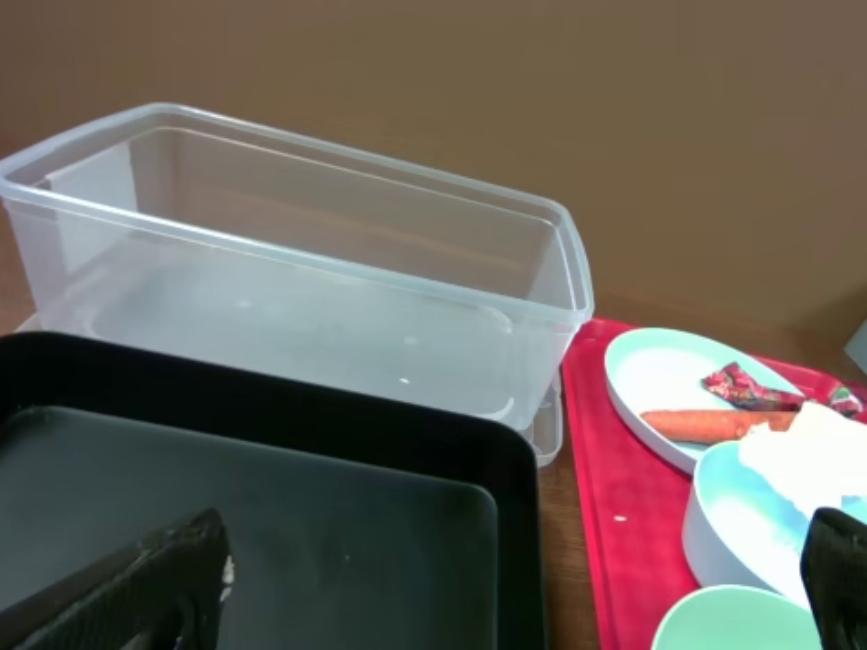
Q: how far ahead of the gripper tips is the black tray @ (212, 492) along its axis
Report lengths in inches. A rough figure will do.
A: Roughly 6 inches.
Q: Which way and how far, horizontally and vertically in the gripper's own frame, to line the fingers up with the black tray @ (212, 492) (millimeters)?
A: Move 148 millimeters to the left and 122 millimeters down.
